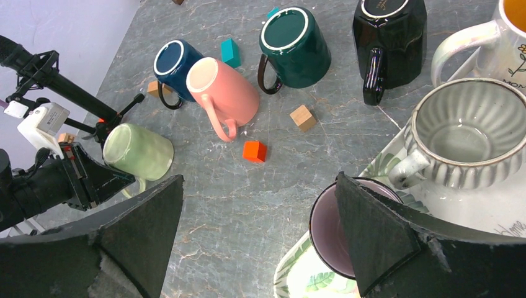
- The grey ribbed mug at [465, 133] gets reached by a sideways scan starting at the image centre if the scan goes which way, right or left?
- right
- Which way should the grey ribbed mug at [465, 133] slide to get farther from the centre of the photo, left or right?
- right
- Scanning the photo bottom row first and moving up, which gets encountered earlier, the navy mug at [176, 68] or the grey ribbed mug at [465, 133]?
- the grey ribbed mug
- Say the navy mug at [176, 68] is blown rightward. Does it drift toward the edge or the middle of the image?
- the middle
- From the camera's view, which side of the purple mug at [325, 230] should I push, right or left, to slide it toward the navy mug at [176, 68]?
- right
